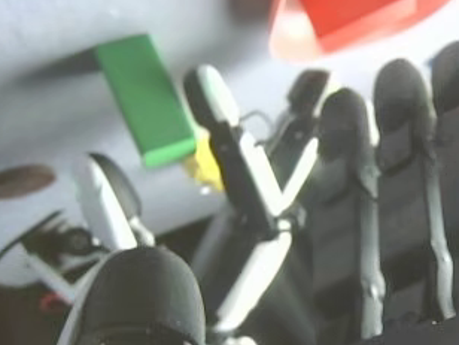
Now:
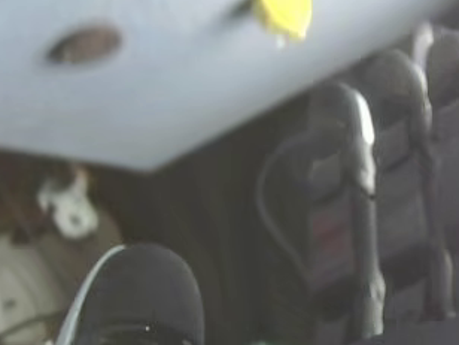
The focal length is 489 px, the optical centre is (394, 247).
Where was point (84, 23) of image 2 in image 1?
[24, 165]
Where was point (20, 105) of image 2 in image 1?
out of view
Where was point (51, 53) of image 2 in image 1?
out of view
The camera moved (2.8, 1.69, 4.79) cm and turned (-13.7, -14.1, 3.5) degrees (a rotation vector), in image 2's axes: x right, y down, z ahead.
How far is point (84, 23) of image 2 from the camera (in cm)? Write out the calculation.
Same point in image 1: (24, 165)
Lens distortion: small
Corrected for the turn = (24, 165) rotated by (13.7, 14.1, -3.5) degrees = (164, 76)
Shift in x = 164 - 84 = 80 px
Pixels from centre = 164 - 394 = -230 px
Depth = (focal length * move right - pixels from centre * move ahead) / shift = (489 * 2.8 - (-230) * 4.79) / 80 = (1369.2 - (-1101.7)) / 80 = 2470.9 / 80 = 30.9 cm
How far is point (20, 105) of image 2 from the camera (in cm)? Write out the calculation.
Same point in image 1: out of view, so can't triangulate
Depth by eye ≈ 35.8 cm
